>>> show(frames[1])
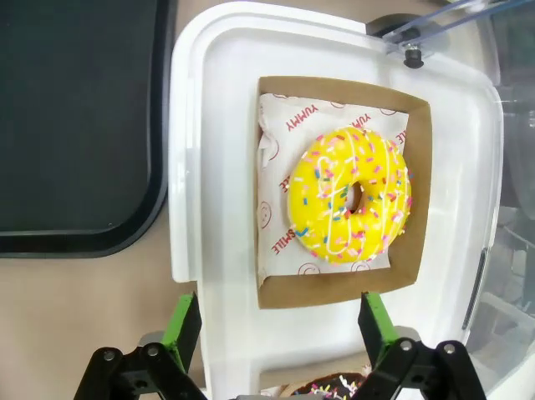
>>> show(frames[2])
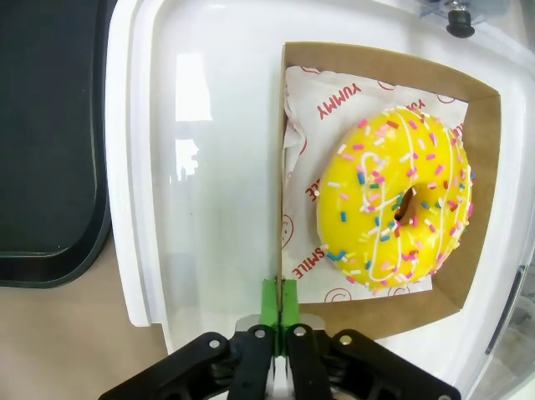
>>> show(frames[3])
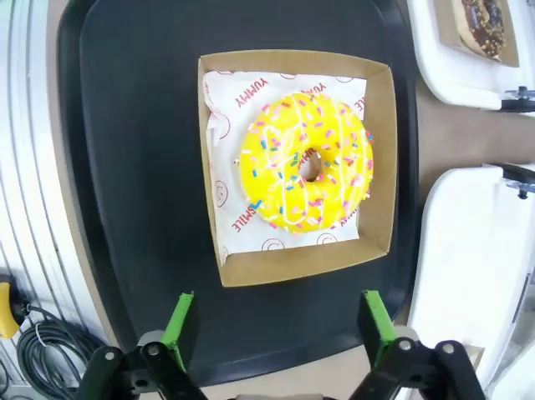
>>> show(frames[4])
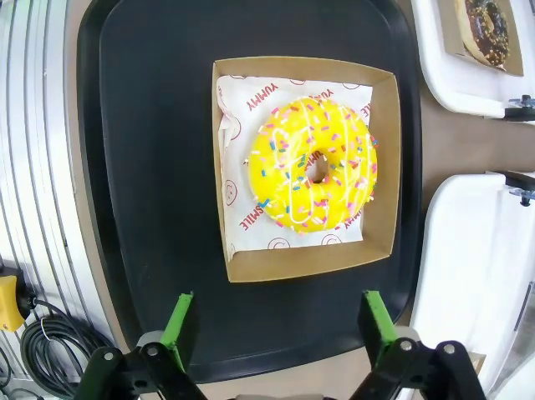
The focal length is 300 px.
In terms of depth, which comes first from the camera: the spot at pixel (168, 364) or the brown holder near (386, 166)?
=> the spot at pixel (168, 364)
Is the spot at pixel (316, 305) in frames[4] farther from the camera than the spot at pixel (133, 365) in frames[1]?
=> yes
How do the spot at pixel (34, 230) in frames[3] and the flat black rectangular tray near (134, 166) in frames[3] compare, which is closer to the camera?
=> the flat black rectangular tray near (134, 166) in frames[3]
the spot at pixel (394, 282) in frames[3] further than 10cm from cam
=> yes
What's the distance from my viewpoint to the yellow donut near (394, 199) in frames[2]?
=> 12cm
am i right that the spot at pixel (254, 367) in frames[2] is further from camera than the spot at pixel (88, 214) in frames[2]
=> no
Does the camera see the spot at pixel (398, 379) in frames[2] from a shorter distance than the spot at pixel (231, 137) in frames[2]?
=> yes
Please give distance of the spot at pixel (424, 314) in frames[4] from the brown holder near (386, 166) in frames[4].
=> 17cm
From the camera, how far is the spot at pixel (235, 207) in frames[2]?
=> 14cm
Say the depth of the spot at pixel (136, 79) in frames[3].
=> 18cm
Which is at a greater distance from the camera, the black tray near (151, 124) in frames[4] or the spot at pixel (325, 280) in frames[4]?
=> the spot at pixel (325, 280) in frames[4]
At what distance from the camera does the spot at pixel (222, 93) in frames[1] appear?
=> 18cm
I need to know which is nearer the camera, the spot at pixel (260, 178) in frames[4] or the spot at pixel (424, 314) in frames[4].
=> the spot at pixel (260, 178) in frames[4]
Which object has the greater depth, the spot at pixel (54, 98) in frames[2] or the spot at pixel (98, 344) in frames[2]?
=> the spot at pixel (98, 344) in frames[2]
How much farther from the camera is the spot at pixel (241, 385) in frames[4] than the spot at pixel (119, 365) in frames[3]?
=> 18cm
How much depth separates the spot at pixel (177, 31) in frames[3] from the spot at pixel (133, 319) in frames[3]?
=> 4cm
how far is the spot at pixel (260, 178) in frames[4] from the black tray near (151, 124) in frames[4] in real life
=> 9cm
